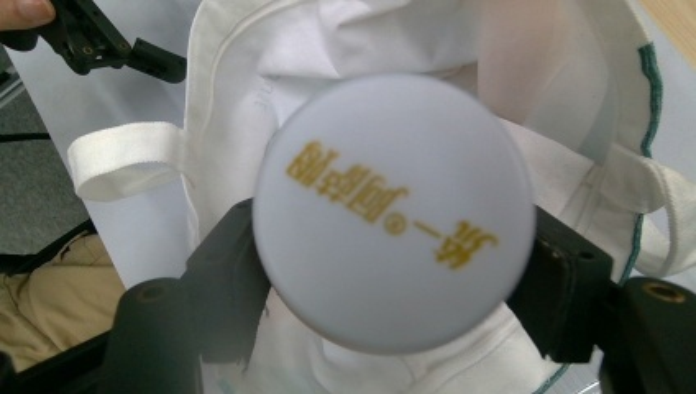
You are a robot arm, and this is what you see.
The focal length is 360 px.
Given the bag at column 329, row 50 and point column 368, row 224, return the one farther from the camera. The bag at column 329, row 50
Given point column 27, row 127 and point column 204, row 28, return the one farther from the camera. Point column 27, row 127
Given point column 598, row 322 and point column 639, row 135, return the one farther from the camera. Point column 639, row 135
